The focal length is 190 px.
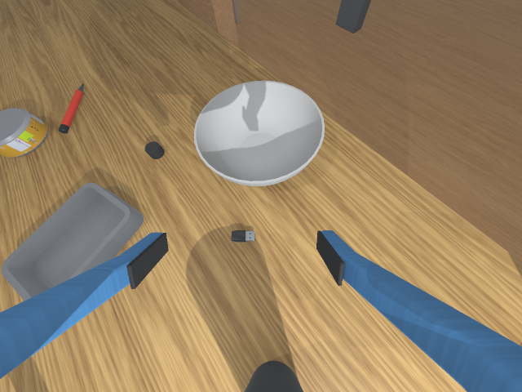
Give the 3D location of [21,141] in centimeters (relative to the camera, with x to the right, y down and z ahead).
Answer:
(-39.8, -9.2, 31.1)

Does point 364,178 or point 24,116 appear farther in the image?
point 24,116

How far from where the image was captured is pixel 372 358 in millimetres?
192

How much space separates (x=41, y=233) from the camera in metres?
0.242

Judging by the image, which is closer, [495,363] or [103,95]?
[495,363]

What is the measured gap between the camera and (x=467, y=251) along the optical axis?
0.225 metres

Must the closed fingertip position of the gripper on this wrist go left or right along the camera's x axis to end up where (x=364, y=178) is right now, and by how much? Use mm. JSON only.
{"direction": "right", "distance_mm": 161}

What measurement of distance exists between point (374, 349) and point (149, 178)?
36.2cm

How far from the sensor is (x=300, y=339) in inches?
7.94

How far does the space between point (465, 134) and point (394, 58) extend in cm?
89.1

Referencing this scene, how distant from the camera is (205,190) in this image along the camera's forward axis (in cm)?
27.9

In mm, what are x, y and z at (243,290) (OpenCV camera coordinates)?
(-21, 114, 223)

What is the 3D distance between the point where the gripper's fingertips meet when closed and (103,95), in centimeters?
46.3

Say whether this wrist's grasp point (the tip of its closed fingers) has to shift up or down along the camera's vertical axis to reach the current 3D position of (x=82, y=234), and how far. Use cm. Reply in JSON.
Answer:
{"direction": "down", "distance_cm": 2.6}

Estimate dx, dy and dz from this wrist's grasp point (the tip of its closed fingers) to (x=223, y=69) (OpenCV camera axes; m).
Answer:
(-0.067, -0.287, 0.267)

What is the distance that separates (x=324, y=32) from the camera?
73.05 inches

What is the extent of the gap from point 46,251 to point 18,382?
14.1cm

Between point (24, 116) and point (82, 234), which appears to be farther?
point (24, 116)

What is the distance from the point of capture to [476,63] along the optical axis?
5.116 feet

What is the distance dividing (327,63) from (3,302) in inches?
85.29

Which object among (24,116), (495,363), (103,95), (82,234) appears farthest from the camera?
(103,95)

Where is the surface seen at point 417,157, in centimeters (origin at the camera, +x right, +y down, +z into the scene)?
(105.0, -26.0, 125.6)

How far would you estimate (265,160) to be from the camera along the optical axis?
28.8 cm

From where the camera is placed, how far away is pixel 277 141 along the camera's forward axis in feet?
0.987

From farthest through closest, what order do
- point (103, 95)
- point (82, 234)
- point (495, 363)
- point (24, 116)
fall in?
point (103, 95) > point (24, 116) > point (82, 234) > point (495, 363)

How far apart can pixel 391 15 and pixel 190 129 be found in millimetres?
2745

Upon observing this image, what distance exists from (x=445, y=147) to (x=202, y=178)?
1.694m
